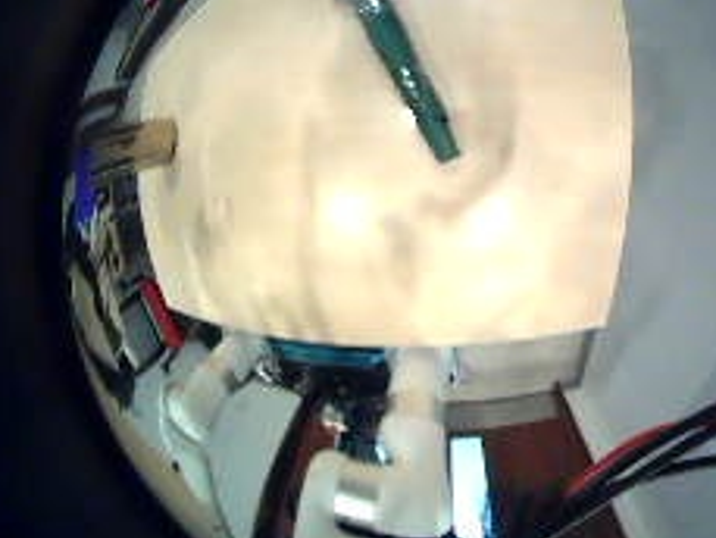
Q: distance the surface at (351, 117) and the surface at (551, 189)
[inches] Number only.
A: 11.2
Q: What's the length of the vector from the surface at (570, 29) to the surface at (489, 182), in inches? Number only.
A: 9.9
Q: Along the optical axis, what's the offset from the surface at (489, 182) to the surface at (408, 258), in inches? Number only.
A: 3.4
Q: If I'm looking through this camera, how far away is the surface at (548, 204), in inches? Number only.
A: 8.8
